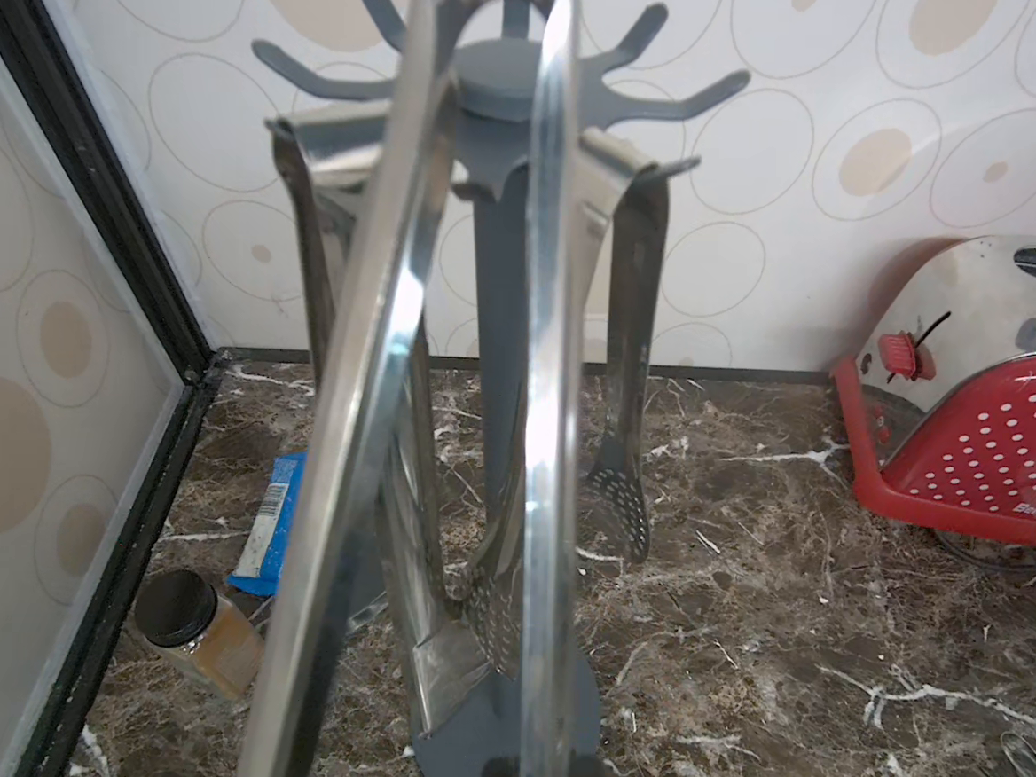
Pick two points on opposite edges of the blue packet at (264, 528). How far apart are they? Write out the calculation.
Real span ~ 11.8 cm
Opposite edges: (250, 593), (281, 456)
Apparent span = sqrt((281 - 250)**2 + (593 - 456)**2) = 140 px
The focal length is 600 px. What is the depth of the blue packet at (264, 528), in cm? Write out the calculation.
Distance = focal length * real span / apparent span = 600 * 11.8 / 140 = 50.6 cm
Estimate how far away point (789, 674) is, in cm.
46.9
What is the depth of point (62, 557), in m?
0.490
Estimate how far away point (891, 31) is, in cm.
44.4
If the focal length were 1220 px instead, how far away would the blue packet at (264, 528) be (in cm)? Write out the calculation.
Distance = focal length * real span / apparent span = 1220 * 11.8 / 140 = 102.8 cm
